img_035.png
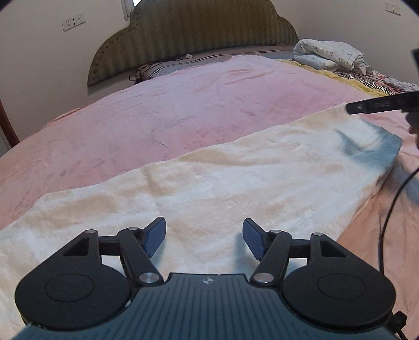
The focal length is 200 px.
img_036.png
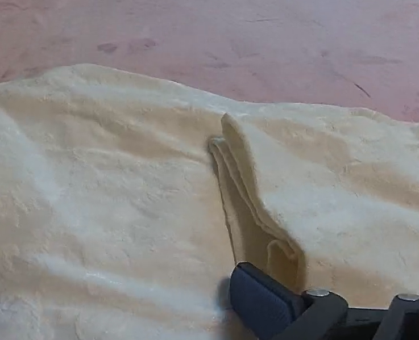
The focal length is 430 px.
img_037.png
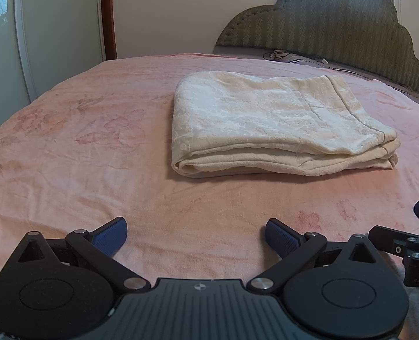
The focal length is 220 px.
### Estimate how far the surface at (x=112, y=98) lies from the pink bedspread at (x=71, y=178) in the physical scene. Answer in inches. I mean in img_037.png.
Somewhere around 8.3 in.

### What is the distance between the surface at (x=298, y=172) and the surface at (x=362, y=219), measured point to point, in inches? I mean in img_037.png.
Just about 3.0 in.

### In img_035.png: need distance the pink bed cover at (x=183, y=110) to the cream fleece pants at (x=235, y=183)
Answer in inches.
Estimated: 9.6 in.

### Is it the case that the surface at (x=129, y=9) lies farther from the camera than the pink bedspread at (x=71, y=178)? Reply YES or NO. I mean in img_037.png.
YES

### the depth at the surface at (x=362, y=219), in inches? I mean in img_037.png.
I'd estimate 6.1 in.

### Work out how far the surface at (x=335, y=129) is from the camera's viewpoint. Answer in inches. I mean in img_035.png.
It's roughly 11.5 in from the lens.

